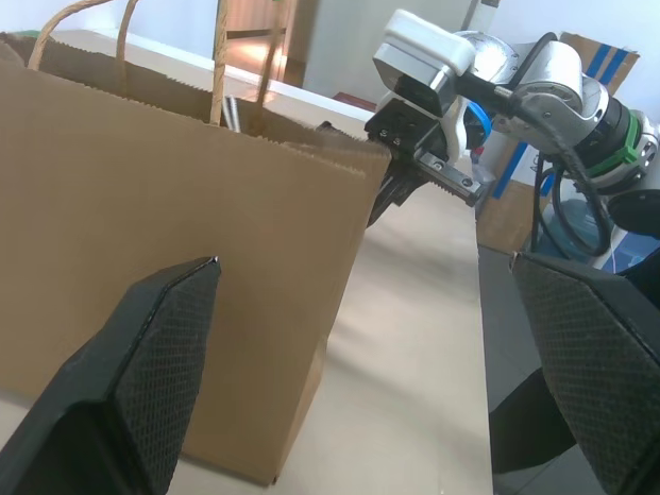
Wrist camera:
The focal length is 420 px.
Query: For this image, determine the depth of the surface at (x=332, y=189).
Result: Seen from the camera, the surface at (x=332, y=189) lies at a depth of 127 mm.
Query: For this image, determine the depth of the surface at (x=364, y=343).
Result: Seen from the camera, the surface at (x=364, y=343) lies at a depth of 281 mm.
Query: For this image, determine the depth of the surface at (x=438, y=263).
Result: Seen from the camera, the surface at (x=438, y=263) lies at a depth of 391 mm.
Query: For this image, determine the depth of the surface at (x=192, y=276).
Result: Seen from the camera, the surface at (x=192, y=276) lies at a depth of 84 mm.
